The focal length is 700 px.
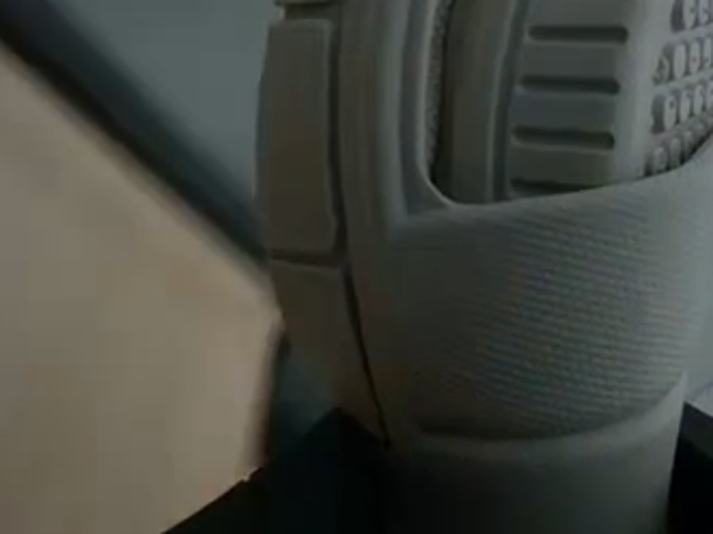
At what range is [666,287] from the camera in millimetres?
69

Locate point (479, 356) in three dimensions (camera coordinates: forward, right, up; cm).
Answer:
(7.3, 1.3, -0.9)

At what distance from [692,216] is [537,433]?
2.8cm

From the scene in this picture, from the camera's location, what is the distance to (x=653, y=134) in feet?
0.232

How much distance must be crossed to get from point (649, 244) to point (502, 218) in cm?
1.5

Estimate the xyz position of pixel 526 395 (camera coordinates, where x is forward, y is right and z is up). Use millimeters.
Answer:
(72, 18, -14)

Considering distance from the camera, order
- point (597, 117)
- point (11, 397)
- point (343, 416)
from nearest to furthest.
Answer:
point (597, 117) → point (343, 416) → point (11, 397)

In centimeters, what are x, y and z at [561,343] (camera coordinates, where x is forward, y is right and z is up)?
(7.0, 2.1, -0.8)

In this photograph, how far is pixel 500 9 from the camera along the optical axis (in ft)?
0.234

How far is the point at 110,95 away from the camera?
1.034 feet

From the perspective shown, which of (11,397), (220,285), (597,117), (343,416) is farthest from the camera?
(220,285)

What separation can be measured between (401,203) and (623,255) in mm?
23

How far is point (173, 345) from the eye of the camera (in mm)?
318

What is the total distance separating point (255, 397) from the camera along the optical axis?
0.356 meters

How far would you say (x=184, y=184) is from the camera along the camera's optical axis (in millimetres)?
349

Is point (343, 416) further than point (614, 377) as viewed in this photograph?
Yes

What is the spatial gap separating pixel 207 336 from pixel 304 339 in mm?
262

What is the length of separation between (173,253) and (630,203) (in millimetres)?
290

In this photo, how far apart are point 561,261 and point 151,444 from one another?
25.6cm

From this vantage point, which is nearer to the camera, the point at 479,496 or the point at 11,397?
the point at 479,496

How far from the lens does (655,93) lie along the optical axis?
0.232 feet

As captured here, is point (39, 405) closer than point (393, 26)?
No

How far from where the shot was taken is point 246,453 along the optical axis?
1.106 feet
